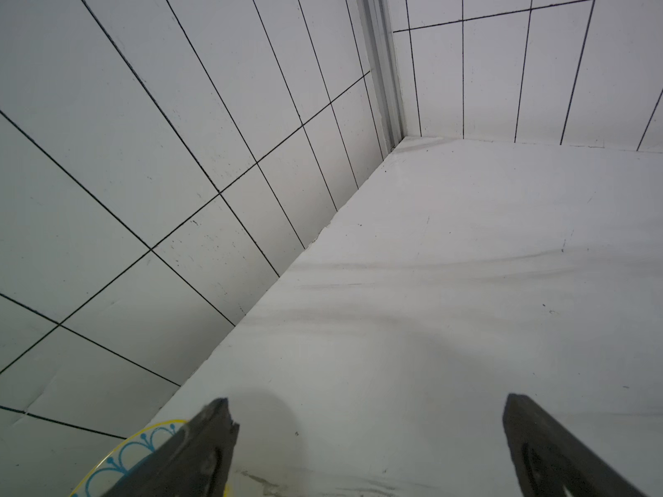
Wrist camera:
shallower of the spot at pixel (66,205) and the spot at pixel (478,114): the spot at pixel (66,205)
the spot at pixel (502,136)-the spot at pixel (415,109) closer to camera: the spot at pixel (502,136)
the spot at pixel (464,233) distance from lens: 27.8cm
